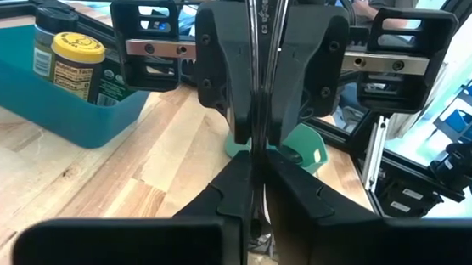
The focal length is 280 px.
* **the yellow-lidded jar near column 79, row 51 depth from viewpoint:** 277 mm
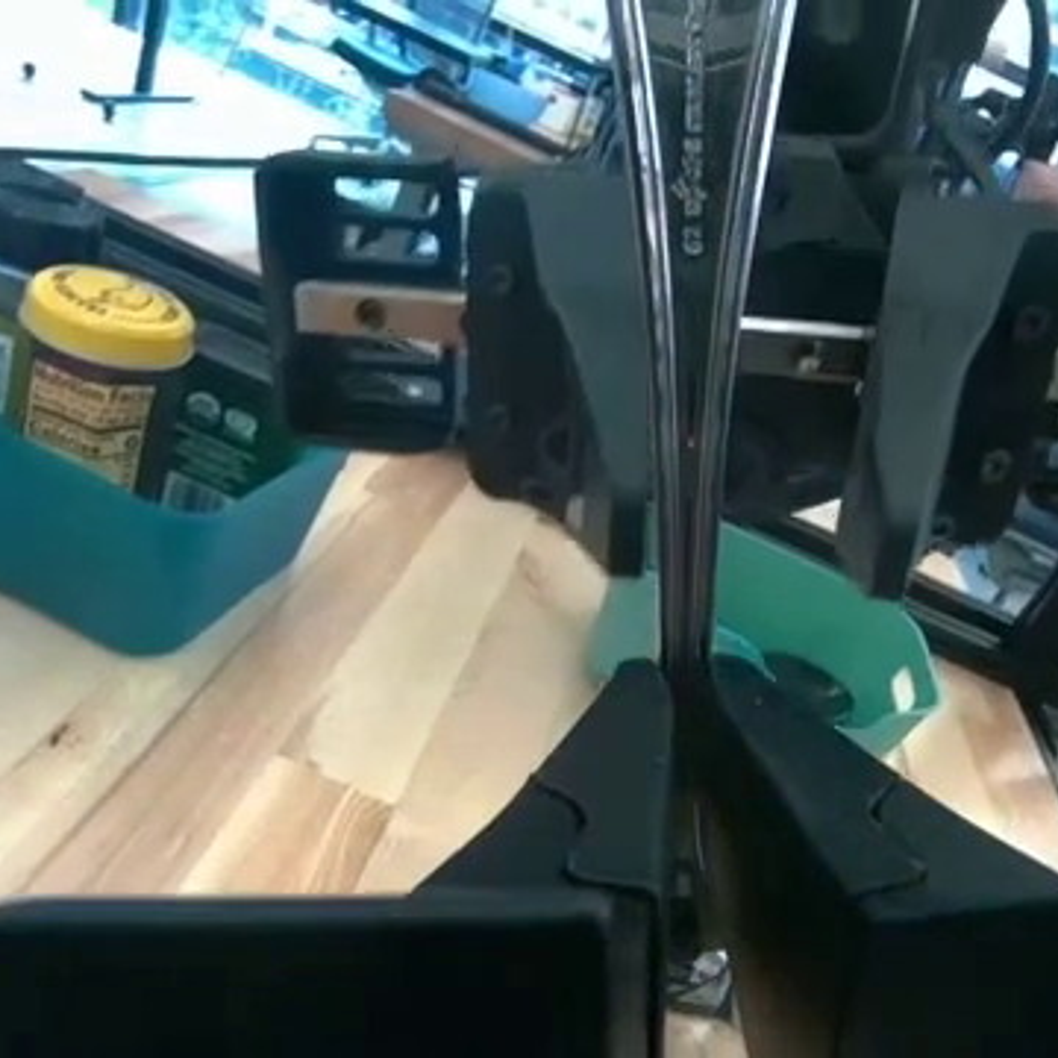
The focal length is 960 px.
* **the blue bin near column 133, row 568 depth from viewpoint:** 305 mm
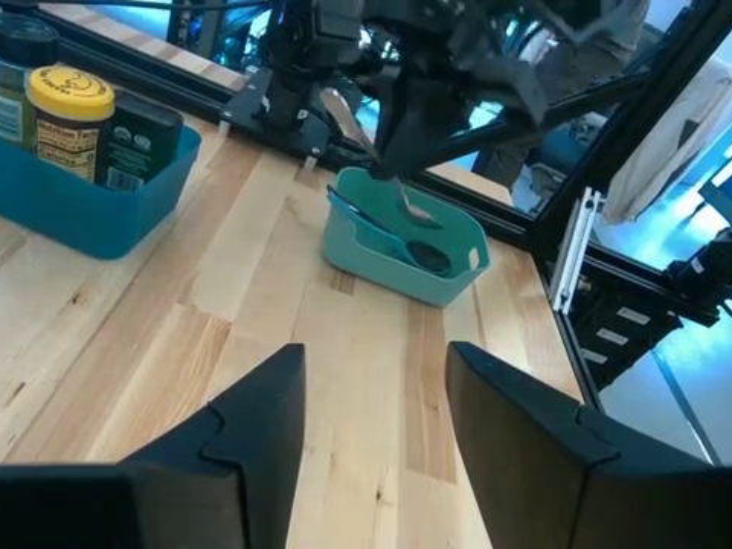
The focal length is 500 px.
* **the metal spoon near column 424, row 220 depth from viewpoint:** 515 mm
